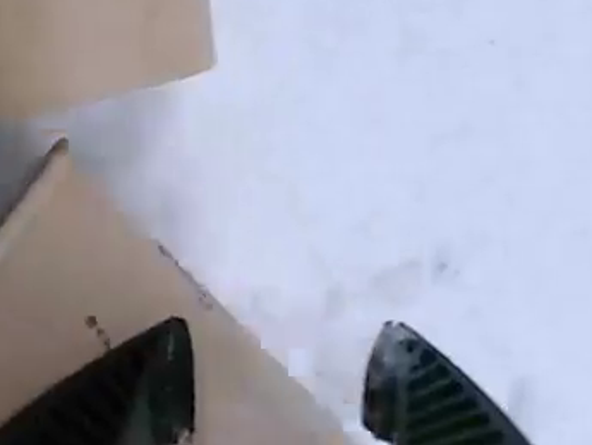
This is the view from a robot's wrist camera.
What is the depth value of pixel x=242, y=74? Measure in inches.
Roughly 6.3 in.

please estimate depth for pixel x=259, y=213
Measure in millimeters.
It's about 169 mm away.

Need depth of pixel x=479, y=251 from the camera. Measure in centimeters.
About 17.7 cm from the camera.

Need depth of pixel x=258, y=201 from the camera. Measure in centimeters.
About 16.8 cm from the camera.

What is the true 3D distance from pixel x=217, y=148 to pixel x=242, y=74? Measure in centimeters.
1.6 cm

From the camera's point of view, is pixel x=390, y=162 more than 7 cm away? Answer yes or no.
Yes

